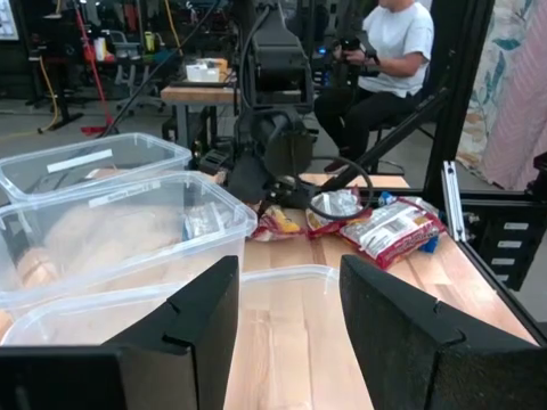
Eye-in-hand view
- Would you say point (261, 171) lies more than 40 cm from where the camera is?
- yes
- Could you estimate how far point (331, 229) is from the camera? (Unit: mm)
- About 652 mm.
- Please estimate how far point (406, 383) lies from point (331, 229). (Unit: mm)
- ~588 mm
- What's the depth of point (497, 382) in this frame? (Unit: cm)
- 4.7 cm or so.
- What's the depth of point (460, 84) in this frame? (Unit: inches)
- It's roughly 26.0 in from the lens.
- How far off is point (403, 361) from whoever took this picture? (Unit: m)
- Around 0.070 m.
